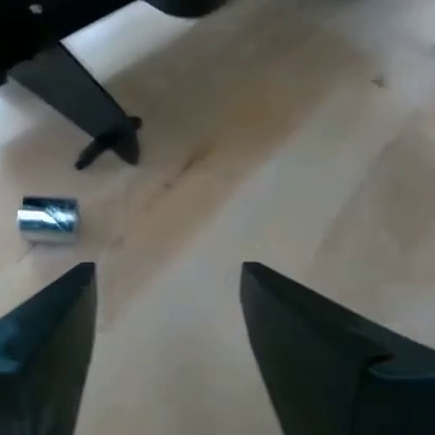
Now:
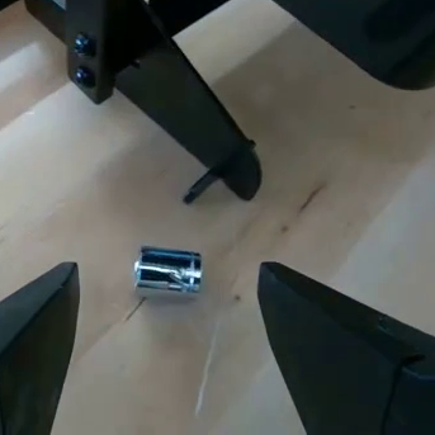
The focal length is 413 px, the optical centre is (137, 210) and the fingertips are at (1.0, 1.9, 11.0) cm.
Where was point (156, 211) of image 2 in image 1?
[51, 176]
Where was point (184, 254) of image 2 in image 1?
[61, 200]
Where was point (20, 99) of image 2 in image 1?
out of view
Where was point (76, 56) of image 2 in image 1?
out of view
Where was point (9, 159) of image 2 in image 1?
out of view
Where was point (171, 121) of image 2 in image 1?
[62, 102]
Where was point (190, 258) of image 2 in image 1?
[66, 202]
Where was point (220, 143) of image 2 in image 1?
[104, 118]
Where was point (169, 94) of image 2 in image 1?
[56, 77]
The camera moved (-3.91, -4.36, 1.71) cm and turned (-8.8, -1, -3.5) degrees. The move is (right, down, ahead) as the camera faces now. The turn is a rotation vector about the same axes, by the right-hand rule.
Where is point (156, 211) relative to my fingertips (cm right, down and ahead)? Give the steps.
In image 1: (51, 176)
Lens distortion: small
Corrected for the turn = (51, 176) rotated by (8.8, 1, 3.5) degrees = (61, 106)
Parallax in y = 106 - 211 = -105 px
Pixels from centre = 106 - 210 = -104 px
Depth = (focal length * move down - pixels from centre * move ahead) / parallax = (413 * (-4.36) - (-104) * 1.71) / (-105) = (-1800.68 - (-177.84)) / (-105) = -1622.84 / (-105) = 15.5 cm
Right of the camera = (x - centre x) * depth / focal length = (156 - 137) * 15.5 / 413 = 0.7 cm
Down from the camera = (y - centre y) * depth / focal length = (211 - 210) * 15.5 / 413 = 0.0 cm
From the fingertips = (right, down, depth) - fingertips = (0.7, 0.0, 15.5) - (1.0, 1.9, 11.0) = (-0.3, -1.9, 4.5) cm
Is that point where the fingertips would close? no
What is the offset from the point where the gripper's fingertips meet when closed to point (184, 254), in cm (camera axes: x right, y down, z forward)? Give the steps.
In image 1: (61, 200)
Lens distortion: small
Corrected for the turn = (61, 200) rotated by (8.8, 1, 3.5) degrees = (70, 131)
Parallax in y = 131 - 254 = -123 px
Pixels from centre = 131 - 210 = -79 px
Depth = (focal length * move down - pixels from centre * move ahead) / parallax = (413 * (-4.36) - (-79) * 1.71) / (-123) = (-1800.68 - (-135.09)) / (-123) = -1665.59 / (-123) = 13.5 cm
Right of the camera = (x - centre x) * depth / focal length = (184 - 137) * 13.5 / 413 = 1.5 cm
Down from the camera = (y - centre y) * depth / focal length = (254 - 210) * 13.5 / 413 = 1.4 cm
From the fingertips = (right, down, depth) - fingertips = (1.5, 1.4, 13.5) - (1.0, 1.9, 11.0) = (0.5, -0.5, 2.5) cm
Is that point where the fingertips would close? no
